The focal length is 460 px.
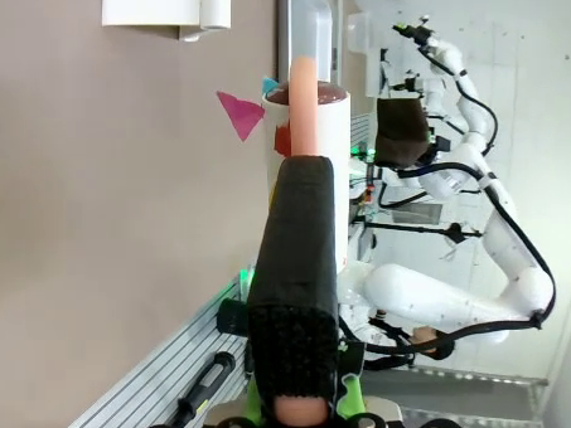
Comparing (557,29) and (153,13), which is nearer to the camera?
(153,13)

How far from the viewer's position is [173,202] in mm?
491

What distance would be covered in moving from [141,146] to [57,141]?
11.3 centimetres

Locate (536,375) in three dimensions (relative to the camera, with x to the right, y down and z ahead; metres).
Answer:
(2.487, 1.570, 3.858)

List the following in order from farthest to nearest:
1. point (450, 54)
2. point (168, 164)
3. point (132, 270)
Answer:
1. point (450, 54)
2. point (168, 164)
3. point (132, 270)

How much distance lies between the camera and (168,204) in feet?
1.58

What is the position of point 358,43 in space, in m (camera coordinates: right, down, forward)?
(0.357, -0.825, 2.097)

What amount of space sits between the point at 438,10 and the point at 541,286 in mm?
3288

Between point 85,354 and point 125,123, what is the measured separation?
0.21 metres

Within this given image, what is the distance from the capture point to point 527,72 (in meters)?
3.39

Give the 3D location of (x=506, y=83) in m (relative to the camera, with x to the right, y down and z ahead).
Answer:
(1.873, -1.109, 3.480)

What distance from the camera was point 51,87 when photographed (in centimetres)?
30.1

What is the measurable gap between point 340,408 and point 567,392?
165.26 inches

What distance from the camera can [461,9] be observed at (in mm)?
3456

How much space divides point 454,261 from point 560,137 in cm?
143.4

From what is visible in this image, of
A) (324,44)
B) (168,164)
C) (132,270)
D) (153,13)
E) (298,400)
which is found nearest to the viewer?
(298,400)

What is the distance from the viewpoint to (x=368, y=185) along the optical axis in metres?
2.37

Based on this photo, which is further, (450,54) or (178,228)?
(450,54)

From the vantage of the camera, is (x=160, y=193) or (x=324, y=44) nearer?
(x=160, y=193)

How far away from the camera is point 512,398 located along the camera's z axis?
3778mm

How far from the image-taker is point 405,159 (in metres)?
0.95

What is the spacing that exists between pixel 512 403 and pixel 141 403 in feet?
13.46

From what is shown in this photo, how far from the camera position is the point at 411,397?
12.826ft
